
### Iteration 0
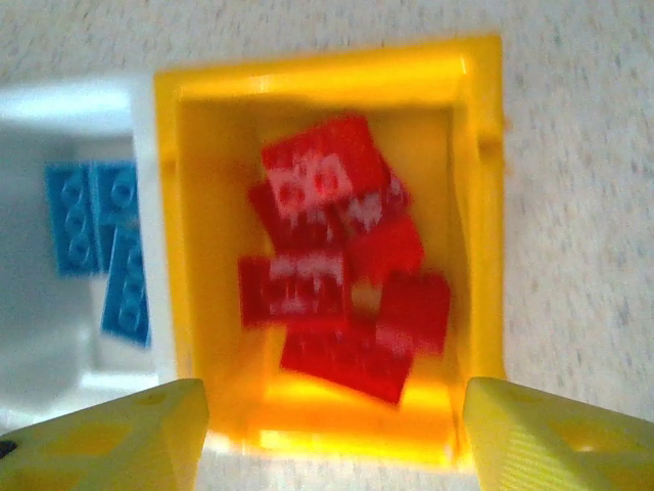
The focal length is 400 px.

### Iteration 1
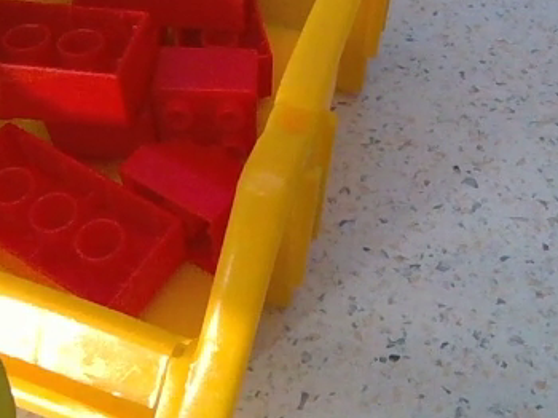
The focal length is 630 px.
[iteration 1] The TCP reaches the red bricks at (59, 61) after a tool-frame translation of 72 millimetres to the left, 19 millimetres up and 100 millimetres forward.
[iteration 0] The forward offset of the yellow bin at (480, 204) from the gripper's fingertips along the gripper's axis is 57 millimetres.
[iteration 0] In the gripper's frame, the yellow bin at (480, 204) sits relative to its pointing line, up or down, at 27 millimetres up.
